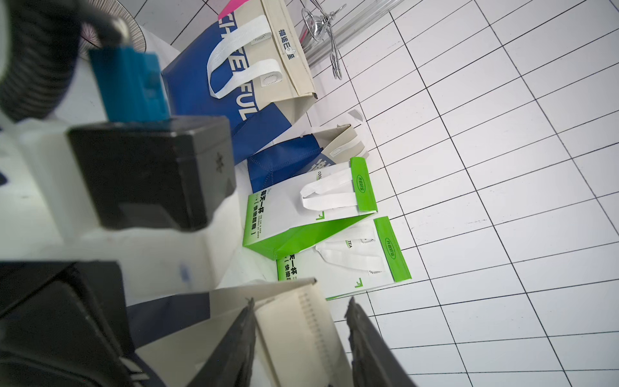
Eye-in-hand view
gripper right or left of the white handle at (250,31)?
Right.
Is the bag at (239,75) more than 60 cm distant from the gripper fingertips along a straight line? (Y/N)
N.
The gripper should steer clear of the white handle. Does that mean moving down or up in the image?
Down.
